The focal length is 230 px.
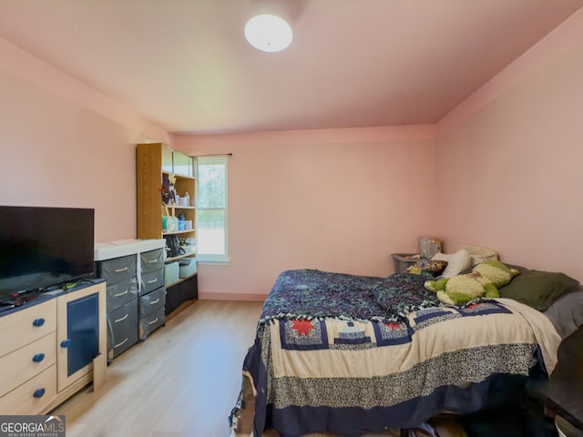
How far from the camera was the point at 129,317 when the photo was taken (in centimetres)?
243

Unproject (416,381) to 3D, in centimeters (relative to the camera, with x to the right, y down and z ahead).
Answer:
(74, 97, 138)

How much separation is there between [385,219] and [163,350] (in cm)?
334

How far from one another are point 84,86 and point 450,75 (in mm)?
3666

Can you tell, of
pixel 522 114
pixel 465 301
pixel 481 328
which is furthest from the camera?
pixel 522 114

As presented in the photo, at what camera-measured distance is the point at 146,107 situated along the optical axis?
114 inches

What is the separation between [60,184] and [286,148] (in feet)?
9.02

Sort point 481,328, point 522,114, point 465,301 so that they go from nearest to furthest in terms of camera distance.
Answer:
1. point 481,328
2. point 465,301
3. point 522,114

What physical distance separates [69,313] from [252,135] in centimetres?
312

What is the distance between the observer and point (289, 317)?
1.56m

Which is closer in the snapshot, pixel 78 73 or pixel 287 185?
pixel 78 73

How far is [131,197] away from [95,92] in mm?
1188

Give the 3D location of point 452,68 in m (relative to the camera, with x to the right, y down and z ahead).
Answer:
(1.50, -1.40, 2.17)

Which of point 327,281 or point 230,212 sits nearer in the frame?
point 327,281

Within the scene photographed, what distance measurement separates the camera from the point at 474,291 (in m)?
1.77

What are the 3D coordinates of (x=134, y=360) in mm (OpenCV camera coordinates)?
(-1515, 1374, 2246)

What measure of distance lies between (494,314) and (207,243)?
372 centimetres

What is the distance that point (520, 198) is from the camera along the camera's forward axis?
6.72 feet

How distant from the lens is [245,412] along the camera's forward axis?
5.02 ft

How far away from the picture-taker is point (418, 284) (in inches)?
87.1

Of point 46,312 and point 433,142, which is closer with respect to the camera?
point 46,312

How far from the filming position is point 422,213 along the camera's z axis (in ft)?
11.7

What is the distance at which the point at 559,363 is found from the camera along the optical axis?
3.92 ft
